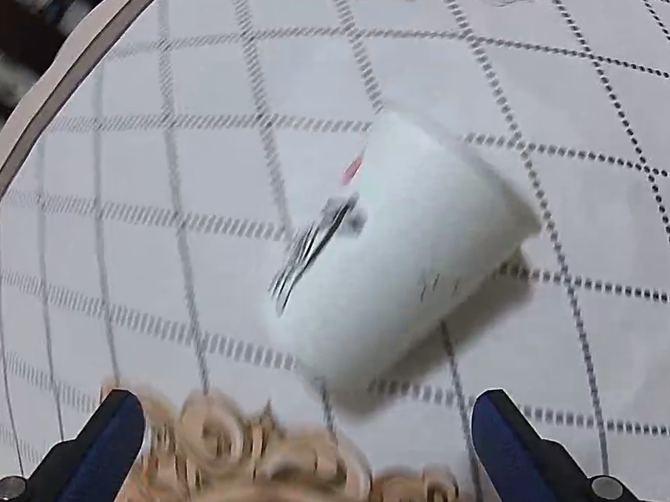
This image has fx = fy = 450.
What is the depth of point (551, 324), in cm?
17.1
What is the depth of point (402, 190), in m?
0.14
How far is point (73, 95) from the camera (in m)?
0.29
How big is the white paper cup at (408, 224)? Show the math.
Physical span: about 9.4 cm
Edge pixels: (286, 351), (476, 155)
Apparent span = sqrt((476 - 286)^2 + (351 - 155)^2) = 273 px
